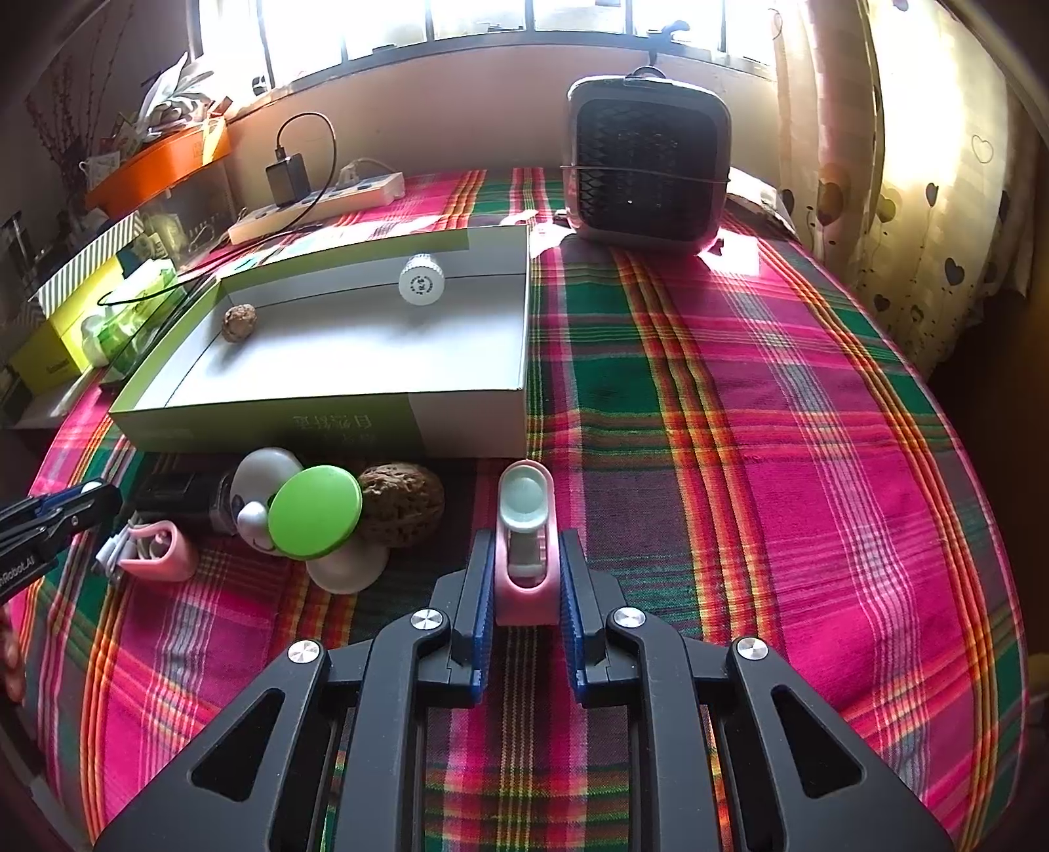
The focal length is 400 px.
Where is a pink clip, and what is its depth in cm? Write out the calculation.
Location: (526, 519)
Edge pixels: (495, 542), (558, 542)
Size in the image = 558 − 495 = 63 px
Real size ≈ 1.8 cm
Depth = focal length × real size / size in the image = 400 × 1.8 / 63 = 11.4 cm
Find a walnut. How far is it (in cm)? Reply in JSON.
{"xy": [402, 510], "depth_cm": 11.8}
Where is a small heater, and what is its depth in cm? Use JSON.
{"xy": [650, 140], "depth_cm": 19.8}
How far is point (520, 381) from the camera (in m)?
0.128
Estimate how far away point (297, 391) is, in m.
0.186
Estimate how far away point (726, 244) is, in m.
0.288
